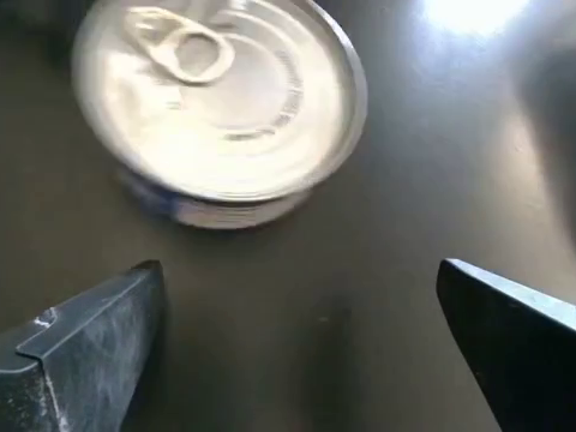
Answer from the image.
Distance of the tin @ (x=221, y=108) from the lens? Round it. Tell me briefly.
Approximately 12 centimeters.
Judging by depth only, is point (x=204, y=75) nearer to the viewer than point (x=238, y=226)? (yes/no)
yes
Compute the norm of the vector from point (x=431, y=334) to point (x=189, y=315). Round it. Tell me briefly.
About 9 centimeters apart.
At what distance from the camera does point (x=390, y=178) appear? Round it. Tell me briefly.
Point (x=390, y=178) sits about 16 centimeters away.
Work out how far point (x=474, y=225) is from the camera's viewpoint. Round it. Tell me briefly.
That's 17 centimeters.
